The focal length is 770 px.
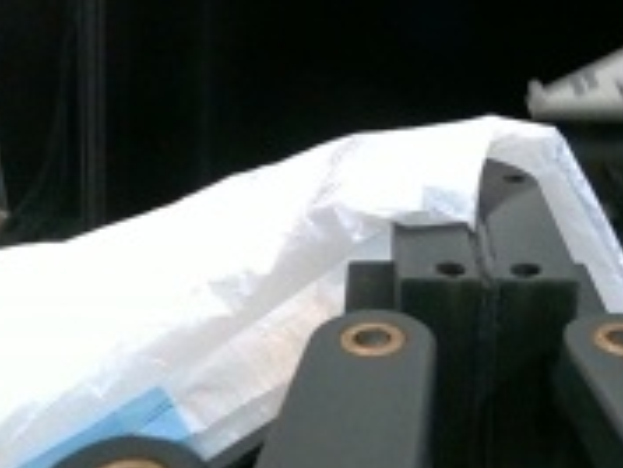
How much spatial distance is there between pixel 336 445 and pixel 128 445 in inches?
0.68

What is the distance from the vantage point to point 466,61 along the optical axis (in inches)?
52.47

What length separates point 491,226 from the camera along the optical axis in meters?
0.101

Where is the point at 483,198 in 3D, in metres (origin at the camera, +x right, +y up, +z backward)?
(0.027, 0.005, -0.114)

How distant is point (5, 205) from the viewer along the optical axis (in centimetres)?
216.9

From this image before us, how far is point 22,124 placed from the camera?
6.496ft

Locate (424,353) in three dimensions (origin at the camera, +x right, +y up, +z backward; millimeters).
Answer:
(11, -12, -75)

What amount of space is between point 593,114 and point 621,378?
0.682 ft

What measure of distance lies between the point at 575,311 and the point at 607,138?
0.609ft

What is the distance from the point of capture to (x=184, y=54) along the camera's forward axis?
65.76 inches

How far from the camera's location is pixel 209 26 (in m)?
1.613

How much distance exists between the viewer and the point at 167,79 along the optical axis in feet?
5.636

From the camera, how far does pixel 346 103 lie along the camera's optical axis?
1494 millimetres

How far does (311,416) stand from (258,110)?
1575 millimetres

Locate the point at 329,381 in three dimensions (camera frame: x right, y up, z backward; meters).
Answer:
(0.002, -0.014, -0.072)

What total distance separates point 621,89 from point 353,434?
229 millimetres

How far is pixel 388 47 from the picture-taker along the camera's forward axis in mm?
1408
